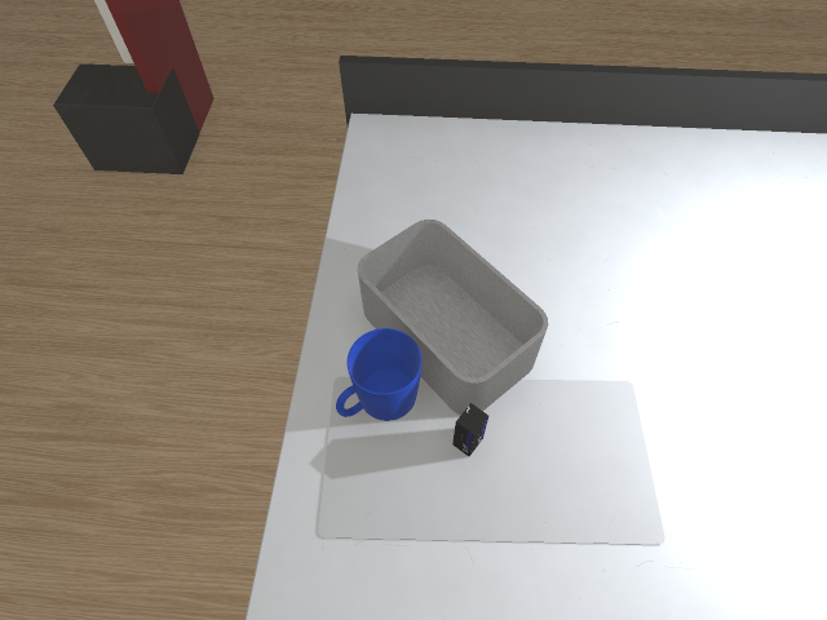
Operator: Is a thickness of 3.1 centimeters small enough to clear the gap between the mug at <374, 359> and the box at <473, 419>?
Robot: Yes
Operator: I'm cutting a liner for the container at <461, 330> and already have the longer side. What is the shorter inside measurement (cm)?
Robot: 13.2
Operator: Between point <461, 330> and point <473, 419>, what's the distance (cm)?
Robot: 17.6
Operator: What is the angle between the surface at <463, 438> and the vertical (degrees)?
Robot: 0
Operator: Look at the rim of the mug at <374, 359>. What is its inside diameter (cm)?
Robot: 8.5
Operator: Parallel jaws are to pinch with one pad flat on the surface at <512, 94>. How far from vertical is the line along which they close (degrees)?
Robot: 90
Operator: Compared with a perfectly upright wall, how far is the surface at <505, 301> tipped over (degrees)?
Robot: 0
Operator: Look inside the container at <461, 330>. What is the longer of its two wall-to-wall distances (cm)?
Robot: 22.5
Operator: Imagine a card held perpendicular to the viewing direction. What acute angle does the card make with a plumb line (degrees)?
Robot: 57
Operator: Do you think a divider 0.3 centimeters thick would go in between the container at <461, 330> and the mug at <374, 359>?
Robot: Yes
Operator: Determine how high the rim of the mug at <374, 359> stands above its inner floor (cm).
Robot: 9.2
